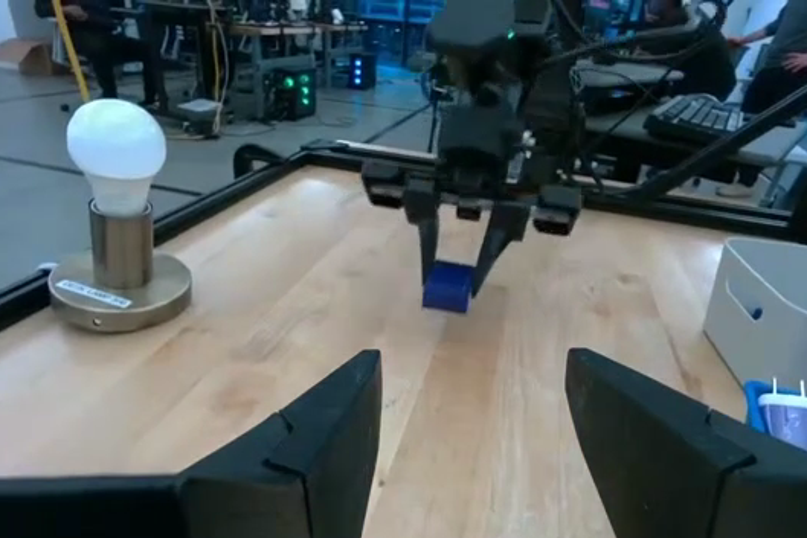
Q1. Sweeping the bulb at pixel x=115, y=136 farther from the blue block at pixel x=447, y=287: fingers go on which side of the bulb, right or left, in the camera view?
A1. right

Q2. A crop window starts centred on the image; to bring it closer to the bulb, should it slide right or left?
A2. left

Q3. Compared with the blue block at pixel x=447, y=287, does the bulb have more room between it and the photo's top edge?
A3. no

